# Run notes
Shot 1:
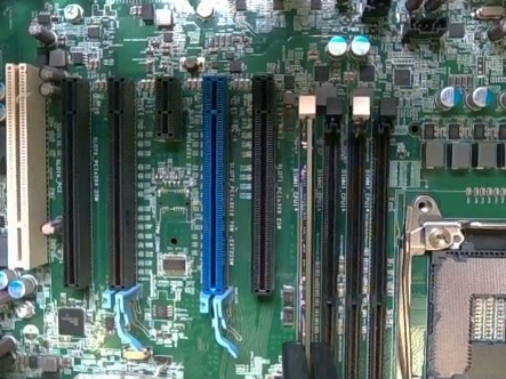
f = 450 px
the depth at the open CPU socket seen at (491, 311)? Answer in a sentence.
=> It's roughly 184 millimetres from the lens.
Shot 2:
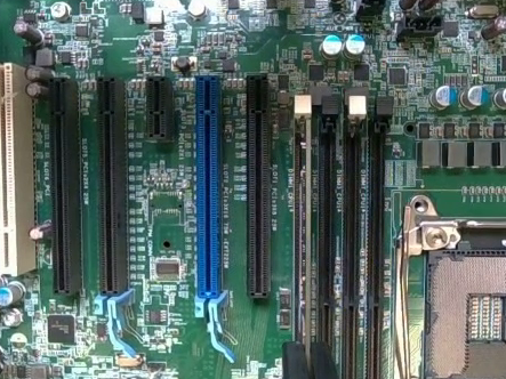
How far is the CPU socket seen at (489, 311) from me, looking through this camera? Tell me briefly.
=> About 184 millimetres.
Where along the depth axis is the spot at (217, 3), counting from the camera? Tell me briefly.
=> Roughly 190 millimetres.
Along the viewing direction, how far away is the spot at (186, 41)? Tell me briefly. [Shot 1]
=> Roughly 196 millimetres from the viewpoint.
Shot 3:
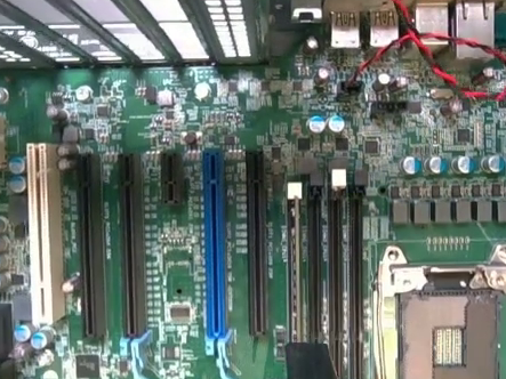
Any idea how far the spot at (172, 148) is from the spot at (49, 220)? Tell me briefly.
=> Straight line: 67 millimetres.
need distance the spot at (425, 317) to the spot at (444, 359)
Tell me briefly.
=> Around 24 millimetres.
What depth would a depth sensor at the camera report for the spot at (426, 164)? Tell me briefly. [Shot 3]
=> 216 millimetres or so.
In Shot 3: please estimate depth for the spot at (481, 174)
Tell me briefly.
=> 221 millimetres.
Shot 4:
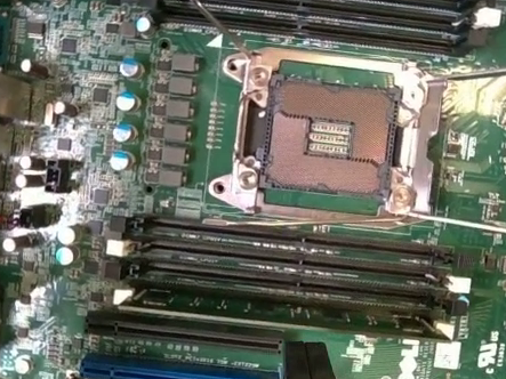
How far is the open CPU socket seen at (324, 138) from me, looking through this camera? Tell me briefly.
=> Roughly 206 millimetres.
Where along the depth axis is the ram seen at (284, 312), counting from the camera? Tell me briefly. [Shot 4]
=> Somewhere near 192 millimetres.
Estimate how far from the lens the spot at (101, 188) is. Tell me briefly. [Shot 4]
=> 211 millimetres.
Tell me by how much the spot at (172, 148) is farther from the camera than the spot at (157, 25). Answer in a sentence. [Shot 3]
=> It's 56 millimetres farther away.
